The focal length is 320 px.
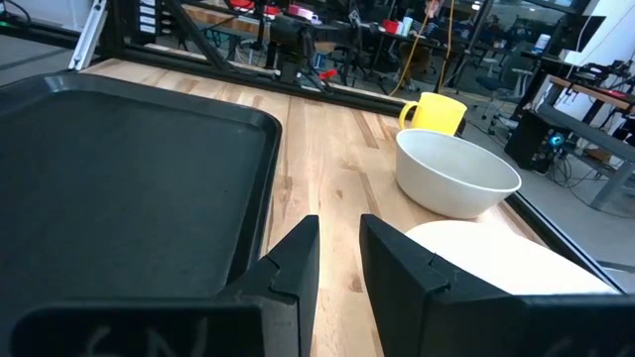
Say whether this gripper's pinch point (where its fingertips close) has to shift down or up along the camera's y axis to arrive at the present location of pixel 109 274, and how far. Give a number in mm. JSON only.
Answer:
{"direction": "down", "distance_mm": 51}

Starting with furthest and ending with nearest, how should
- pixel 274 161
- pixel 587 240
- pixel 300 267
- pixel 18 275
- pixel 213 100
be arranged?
1. pixel 587 240
2. pixel 213 100
3. pixel 274 161
4. pixel 18 275
5. pixel 300 267

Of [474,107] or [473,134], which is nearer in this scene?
[473,134]

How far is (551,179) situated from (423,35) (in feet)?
7.30

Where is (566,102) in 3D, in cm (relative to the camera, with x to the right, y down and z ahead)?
(268.7, -83.1, 344.2)

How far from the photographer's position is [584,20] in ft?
11.33

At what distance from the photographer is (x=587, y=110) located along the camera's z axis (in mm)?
3225

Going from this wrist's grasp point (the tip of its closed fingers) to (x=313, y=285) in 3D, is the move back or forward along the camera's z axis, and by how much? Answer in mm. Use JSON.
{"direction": "back", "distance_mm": 30}

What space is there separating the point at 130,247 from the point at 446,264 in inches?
10.40

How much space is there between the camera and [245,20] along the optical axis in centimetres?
155.6

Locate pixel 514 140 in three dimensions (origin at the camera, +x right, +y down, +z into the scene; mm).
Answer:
(2212, -442, 3583)

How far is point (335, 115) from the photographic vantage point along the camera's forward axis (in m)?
0.67

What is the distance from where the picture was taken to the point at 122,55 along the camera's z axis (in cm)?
65.9

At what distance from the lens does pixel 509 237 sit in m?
0.36

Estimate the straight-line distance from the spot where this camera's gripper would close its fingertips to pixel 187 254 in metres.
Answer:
0.20

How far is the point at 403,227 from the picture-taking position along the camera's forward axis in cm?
37.7

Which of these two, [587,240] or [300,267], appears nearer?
[300,267]

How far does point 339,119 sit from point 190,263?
1.500 feet

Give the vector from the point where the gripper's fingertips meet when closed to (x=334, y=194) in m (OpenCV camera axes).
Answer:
(0.013, 0.000, 0.298)

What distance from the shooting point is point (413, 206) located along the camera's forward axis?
422 millimetres

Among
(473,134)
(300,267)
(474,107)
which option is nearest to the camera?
(300,267)

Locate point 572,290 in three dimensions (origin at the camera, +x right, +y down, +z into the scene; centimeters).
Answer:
(25.8, 11.1, 32.1)

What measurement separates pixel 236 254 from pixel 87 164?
198mm

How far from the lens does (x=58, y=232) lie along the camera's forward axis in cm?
25.7

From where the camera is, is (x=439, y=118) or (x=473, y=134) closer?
(x=439, y=118)

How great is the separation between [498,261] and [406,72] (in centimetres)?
443.3

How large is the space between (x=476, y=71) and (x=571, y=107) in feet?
4.59
